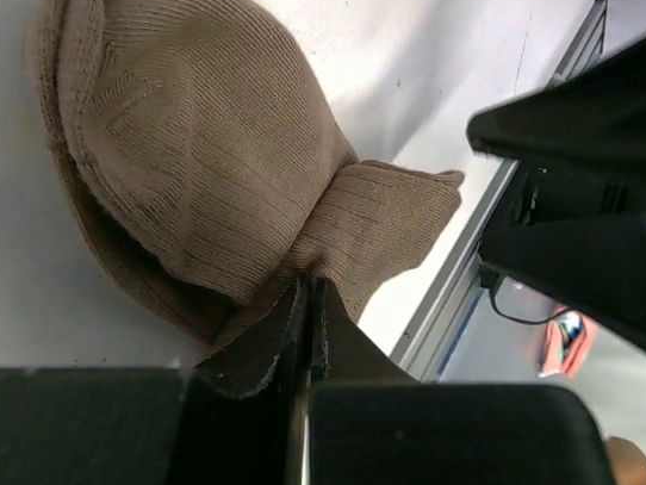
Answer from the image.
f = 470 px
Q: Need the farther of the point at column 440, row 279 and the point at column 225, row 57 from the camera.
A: The point at column 440, row 279.
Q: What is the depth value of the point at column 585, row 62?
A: Roughly 508 mm.
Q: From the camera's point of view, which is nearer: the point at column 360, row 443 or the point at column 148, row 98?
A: The point at column 360, row 443.
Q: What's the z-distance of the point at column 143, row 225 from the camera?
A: Roughly 106 mm.
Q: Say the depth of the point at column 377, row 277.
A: Roughly 157 mm.
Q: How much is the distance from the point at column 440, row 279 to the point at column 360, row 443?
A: Roughly 288 mm.
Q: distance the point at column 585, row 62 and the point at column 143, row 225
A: Roughly 560 mm.
